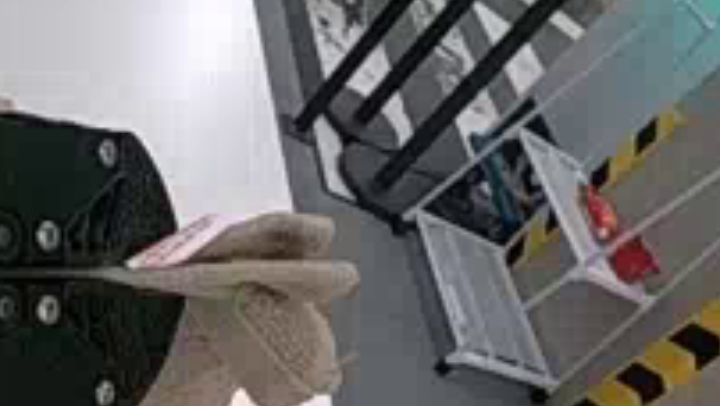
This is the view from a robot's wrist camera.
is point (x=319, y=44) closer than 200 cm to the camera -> No
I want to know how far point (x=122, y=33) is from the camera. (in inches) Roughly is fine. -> Approx. 23 in
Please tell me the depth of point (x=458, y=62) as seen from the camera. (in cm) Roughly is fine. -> Approx. 384 cm
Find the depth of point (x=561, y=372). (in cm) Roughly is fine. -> Approx. 215 cm
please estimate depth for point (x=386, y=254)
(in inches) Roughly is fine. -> Approx. 87 in
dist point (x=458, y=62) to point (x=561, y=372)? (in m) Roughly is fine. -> Approx. 2.06 m
